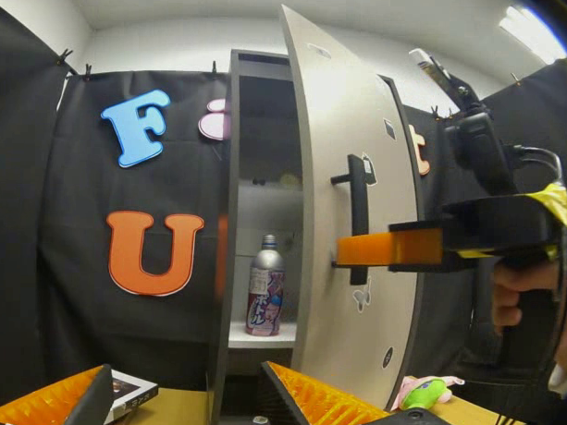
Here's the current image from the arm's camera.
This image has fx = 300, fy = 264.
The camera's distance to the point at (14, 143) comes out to 58.8 centimetres.
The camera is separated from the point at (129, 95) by 94.0 centimetres.
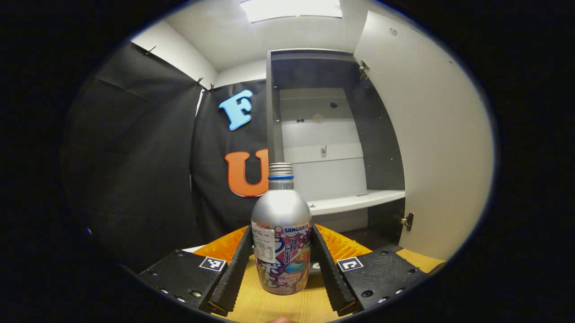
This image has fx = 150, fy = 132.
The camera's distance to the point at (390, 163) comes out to 35.5 centimetres.
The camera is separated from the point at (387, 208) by 35.4 centimetres.
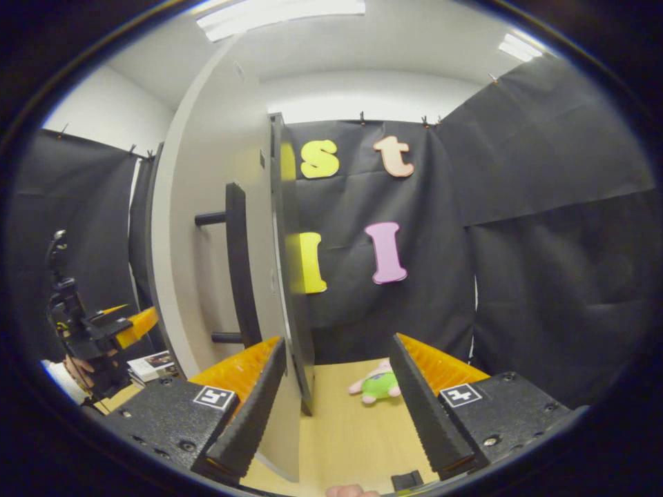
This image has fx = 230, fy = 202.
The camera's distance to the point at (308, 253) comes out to 95.6 centimetres.
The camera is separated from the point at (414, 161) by 96.9 centimetres.
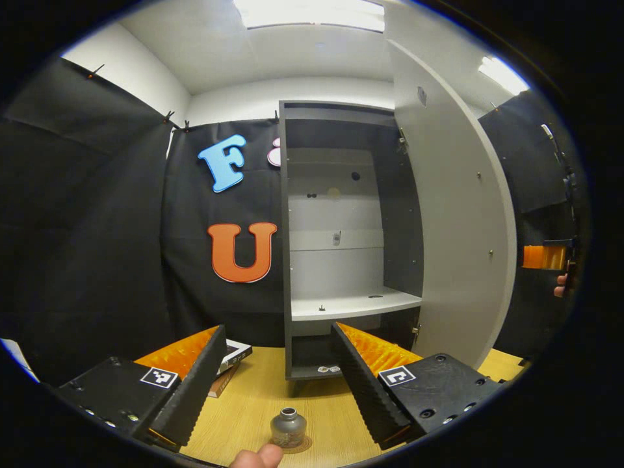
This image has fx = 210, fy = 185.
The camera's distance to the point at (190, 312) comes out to 78.4 centimetres.
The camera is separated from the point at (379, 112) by 50.6 centimetres.
